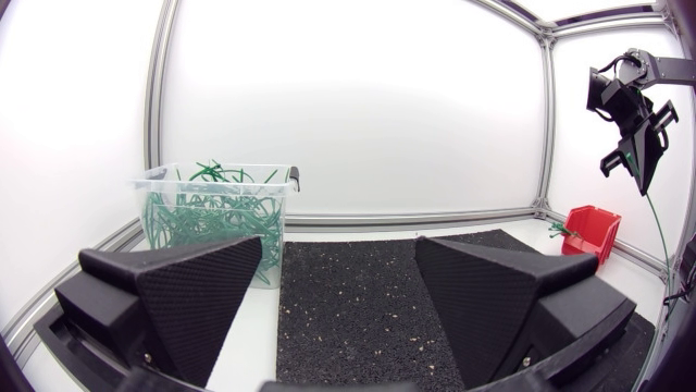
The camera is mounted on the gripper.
Question: Is the gap between the camera and the spot at (369, 167) smaller than 20 inches?
Answer: No.

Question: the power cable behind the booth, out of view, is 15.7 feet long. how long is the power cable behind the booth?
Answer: 15.7 feet

Question: Estimate the distance between the camera and the spot at (406, 24). Report lengths in inches.
Answer: ~22.7 inches.

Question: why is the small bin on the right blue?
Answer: the small bin on the right is actually red, not blue.

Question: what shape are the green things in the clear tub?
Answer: long, thin strips

Question: What's the as-the-crow-flies distance from the bin at (218, 212) to the spot at (406, 24) in inches?
Answer: ~25.7 inches.

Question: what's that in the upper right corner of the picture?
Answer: it's a black robot arm with a gripper on the end.

